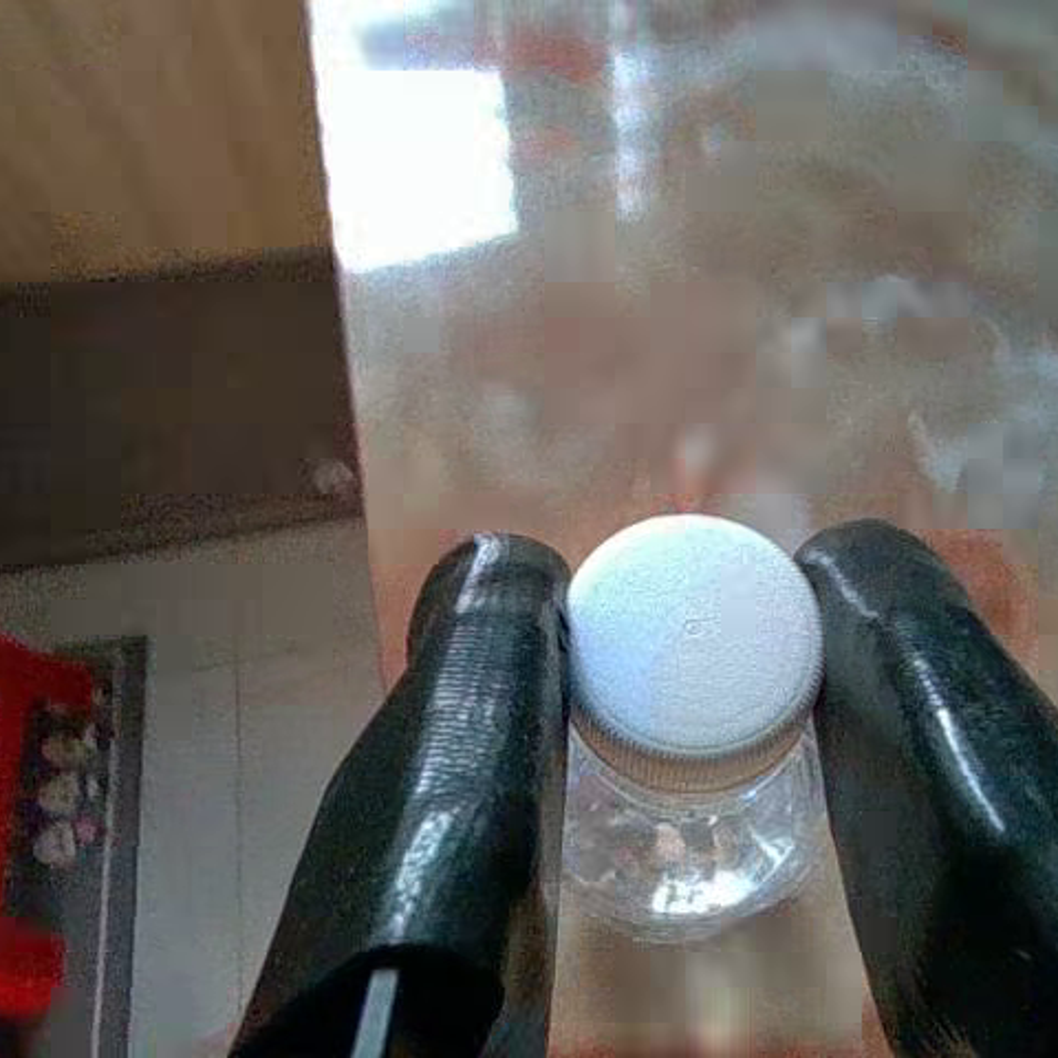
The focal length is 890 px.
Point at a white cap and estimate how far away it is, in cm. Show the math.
Location: (695, 618)
Opposite edges: (688, 517), (704, 787)
Apparent size = sqrt((704 - 688)^2 + (787 - 517)^2) = 270 px
Real size: about 2.8 cm
Distance = focal length * real size / apparent size = 890 * 2.8 / 270 = 9.2 cm
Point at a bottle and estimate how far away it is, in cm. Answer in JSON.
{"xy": [695, 803], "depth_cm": 9.8}
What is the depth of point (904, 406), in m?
0.28
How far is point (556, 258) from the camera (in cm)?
31.2
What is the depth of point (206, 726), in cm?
97.3
